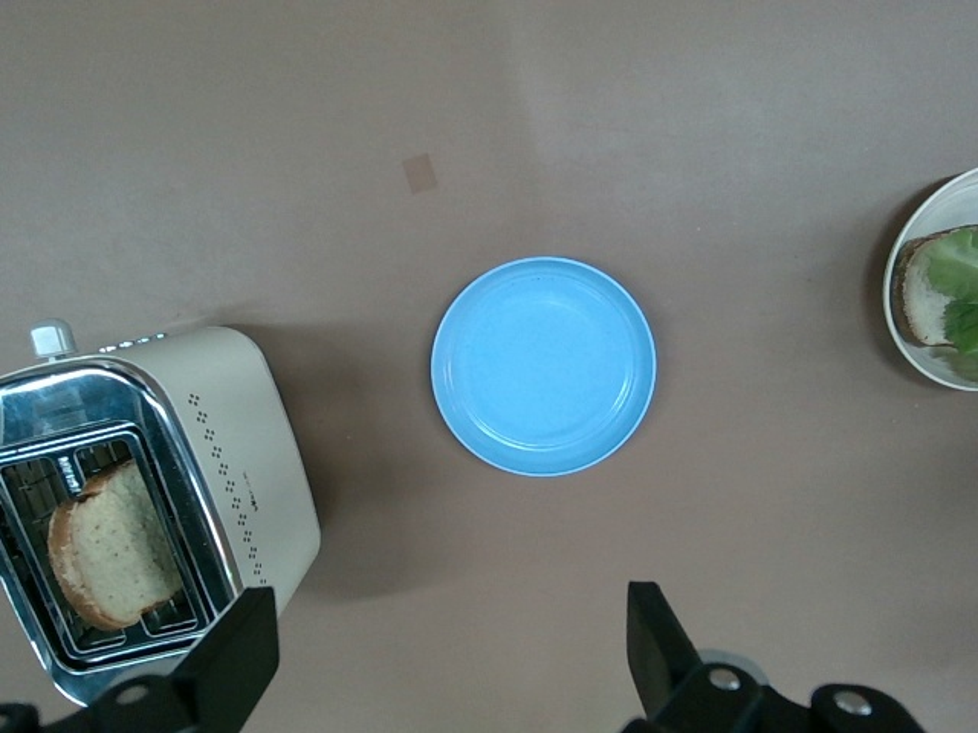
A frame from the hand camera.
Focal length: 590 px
How much space is there between your fingertips and the bread slice? Write numbers in words. Answer: Thirty-one centimetres
